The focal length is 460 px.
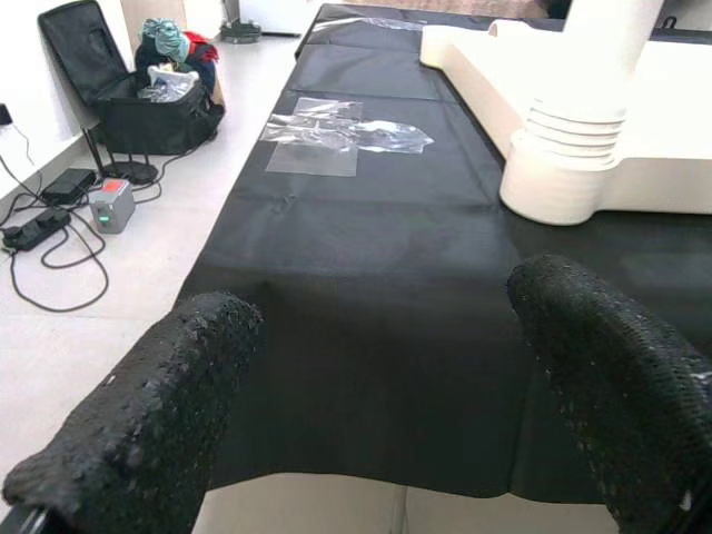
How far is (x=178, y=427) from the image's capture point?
0.065 metres

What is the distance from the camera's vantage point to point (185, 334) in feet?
0.244

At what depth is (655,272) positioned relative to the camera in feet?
0.822

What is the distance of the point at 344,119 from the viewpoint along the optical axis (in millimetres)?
417

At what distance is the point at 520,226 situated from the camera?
28.3 centimetres

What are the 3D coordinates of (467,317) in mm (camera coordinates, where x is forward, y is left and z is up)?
(232, -58, -26)

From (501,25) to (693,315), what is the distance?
469mm

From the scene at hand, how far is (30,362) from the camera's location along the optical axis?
3.138 ft

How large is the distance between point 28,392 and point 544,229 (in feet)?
3.357

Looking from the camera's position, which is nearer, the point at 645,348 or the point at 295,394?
the point at 645,348

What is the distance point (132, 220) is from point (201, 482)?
1.475 metres

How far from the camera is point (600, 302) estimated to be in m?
0.077

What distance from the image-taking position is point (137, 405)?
60mm

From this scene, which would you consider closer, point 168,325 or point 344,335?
point 168,325

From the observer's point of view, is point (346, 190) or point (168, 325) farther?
point (346, 190)

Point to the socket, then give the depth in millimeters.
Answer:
[580,166], 257 millimeters

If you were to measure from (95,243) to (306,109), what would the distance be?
1104 millimetres

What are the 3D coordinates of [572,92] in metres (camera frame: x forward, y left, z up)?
(0.245, -0.118, 0.095)
